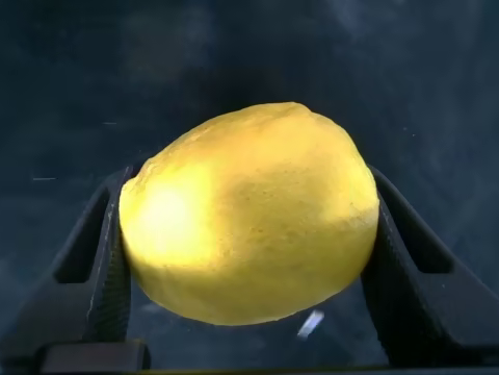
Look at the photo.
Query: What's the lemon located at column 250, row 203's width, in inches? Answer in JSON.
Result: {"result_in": 2.7}
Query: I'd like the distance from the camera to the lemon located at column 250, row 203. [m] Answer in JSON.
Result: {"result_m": 0.075}
